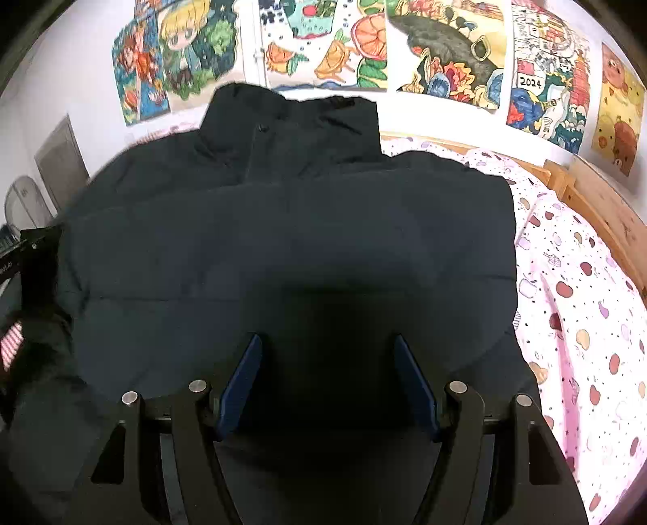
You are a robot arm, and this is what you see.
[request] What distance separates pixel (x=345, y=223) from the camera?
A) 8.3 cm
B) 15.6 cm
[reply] B
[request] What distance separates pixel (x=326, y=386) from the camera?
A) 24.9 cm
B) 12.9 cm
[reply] B
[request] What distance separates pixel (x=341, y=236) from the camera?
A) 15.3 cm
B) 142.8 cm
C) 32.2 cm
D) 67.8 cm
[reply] A
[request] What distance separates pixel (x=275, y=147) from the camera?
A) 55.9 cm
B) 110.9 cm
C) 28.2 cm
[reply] C
